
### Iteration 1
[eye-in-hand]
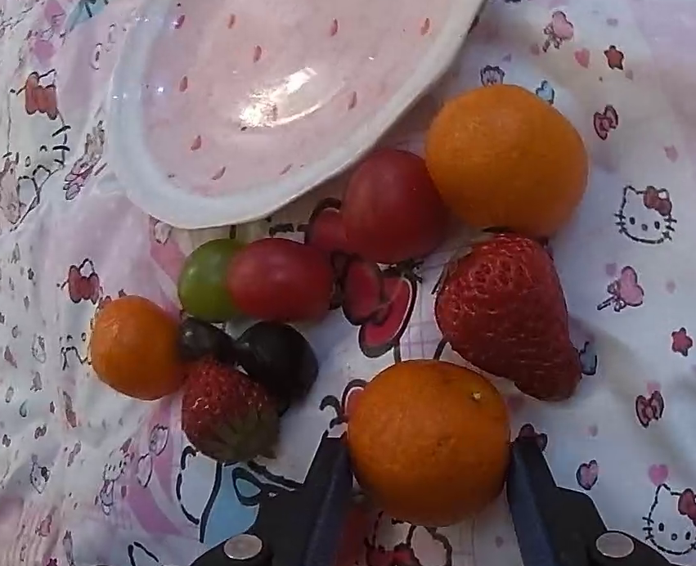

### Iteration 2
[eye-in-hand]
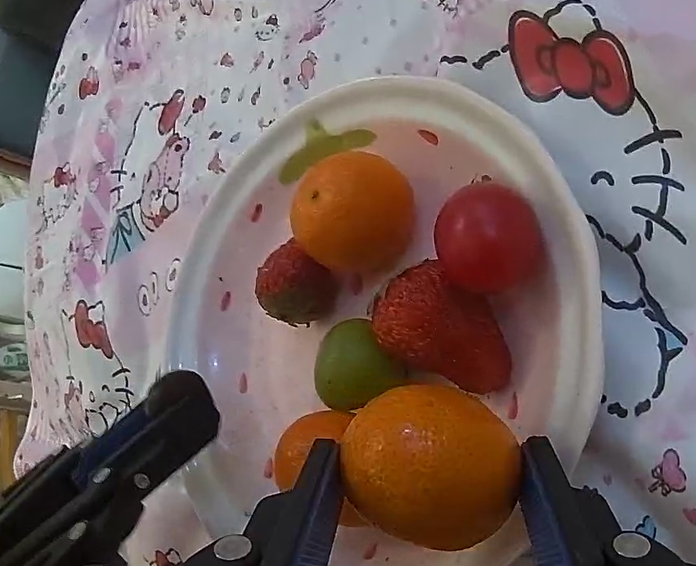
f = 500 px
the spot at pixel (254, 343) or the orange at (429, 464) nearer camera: The orange at (429, 464)
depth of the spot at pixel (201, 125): 11.1 in
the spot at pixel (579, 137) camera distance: 5.3 in
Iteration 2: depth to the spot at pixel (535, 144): 5.2 in
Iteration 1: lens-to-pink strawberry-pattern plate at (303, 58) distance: 7.9 in
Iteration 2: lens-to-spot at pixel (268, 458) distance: 8.3 in
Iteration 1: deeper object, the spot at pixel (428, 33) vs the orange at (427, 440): The spot at pixel (428, 33)
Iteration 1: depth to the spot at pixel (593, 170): 5.2 in
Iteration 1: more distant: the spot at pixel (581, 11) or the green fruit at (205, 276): The green fruit at (205, 276)
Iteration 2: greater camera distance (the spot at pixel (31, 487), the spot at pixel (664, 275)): The spot at pixel (31, 487)
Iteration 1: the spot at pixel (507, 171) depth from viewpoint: 4.6 in
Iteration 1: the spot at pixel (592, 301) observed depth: 4.8 in
